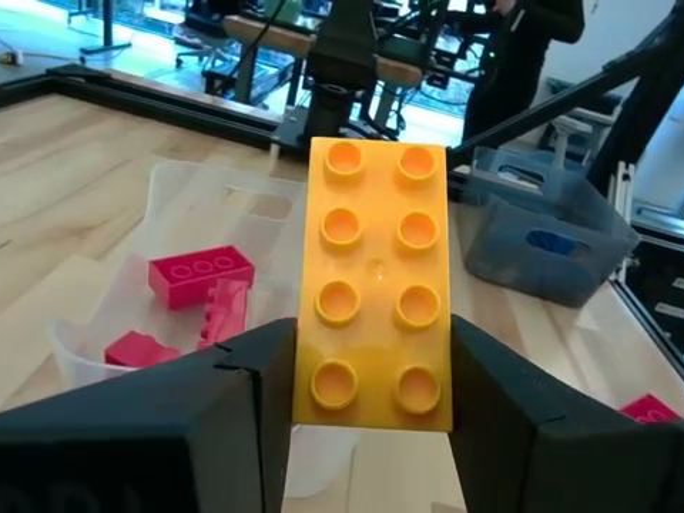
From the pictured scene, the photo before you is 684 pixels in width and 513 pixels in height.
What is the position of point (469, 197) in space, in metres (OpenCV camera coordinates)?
(0.157, -0.073, 0.580)

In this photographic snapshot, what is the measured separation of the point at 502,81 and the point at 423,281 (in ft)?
6.667

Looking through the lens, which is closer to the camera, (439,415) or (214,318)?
(439,415)

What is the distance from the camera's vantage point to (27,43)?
330.6cm

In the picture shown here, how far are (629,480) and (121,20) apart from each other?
493.1 cm

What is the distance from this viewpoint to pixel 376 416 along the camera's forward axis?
0.295ft

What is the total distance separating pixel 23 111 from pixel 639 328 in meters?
0.706

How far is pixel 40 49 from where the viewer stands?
3287mm

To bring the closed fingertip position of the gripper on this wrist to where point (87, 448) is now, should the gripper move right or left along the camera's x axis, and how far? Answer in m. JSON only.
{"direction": "left", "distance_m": 0.024}

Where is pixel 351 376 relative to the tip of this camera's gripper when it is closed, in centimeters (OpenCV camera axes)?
(-0.3, 0.3, -2.0)

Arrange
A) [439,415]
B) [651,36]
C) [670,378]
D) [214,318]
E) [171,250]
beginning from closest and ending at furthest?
[439,415]
[214,318]
[171,250]
[670,378]
[651,36]

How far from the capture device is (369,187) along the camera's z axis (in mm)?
106

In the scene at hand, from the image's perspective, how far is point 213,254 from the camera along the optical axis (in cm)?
33.0

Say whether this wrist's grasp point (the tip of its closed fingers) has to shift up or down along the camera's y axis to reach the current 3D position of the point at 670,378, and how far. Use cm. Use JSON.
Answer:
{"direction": "down", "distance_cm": 8.3}

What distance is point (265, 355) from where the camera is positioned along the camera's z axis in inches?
3.14

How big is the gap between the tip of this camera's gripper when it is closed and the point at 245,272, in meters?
0.224

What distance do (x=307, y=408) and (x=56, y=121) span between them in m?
0.571

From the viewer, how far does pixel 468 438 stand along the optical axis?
8.3 cm

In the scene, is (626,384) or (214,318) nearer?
(214,318)

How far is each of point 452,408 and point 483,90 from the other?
2.055m

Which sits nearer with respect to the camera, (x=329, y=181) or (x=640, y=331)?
(x=329, y=181)

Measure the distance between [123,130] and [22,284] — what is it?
1.049 feet

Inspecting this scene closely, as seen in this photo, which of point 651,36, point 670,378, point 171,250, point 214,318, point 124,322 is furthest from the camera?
point 651,36

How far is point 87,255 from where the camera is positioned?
332 mm

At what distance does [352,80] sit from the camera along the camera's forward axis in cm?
56.9

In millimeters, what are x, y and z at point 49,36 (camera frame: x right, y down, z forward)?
(-2370, -1781, 3603)

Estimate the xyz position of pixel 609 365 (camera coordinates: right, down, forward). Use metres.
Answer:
(0.221, 0.091, 0.391)
